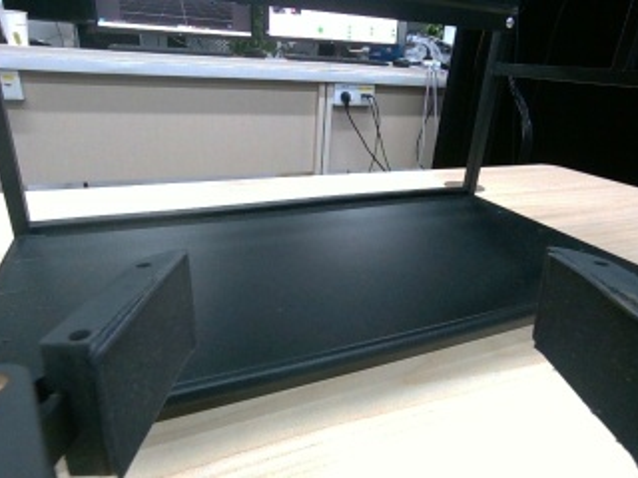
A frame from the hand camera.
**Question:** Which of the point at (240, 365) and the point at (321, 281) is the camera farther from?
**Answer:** point at (321, 281)

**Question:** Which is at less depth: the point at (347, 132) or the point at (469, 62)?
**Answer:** point at (469, 62)

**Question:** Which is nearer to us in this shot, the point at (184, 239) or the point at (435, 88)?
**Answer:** point at (184, 239)

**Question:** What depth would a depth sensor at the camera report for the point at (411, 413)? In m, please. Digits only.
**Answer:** 0.159

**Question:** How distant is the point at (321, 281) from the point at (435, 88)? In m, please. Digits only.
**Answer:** 1.689

